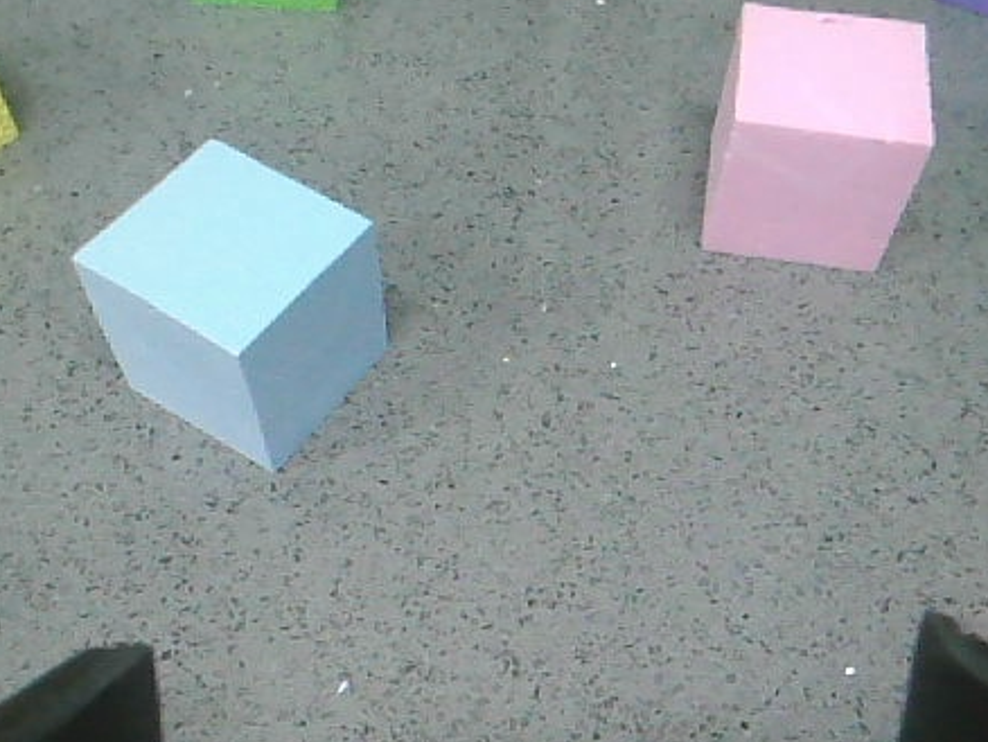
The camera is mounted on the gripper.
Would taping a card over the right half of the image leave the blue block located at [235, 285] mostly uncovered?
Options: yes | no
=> yes
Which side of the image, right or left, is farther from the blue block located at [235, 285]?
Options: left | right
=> right
